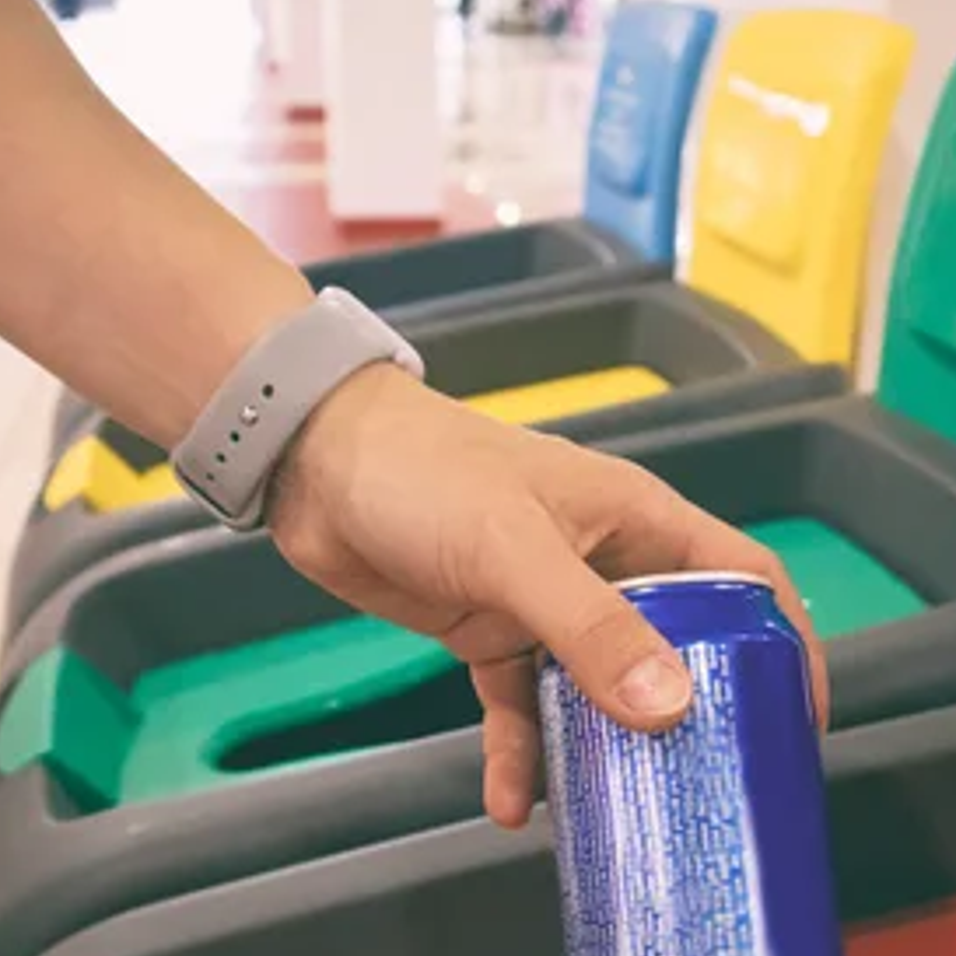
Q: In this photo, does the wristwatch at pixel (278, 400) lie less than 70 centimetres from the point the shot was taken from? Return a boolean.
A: true
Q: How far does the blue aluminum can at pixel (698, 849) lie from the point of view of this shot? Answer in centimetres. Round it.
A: 49 centimetres
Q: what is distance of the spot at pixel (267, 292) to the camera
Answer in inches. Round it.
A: 22 inches
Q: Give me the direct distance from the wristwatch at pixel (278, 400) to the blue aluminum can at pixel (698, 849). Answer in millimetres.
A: 160 millimetres
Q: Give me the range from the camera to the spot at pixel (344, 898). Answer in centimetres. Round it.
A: 61 centimetres
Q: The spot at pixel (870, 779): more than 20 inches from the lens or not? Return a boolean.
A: true
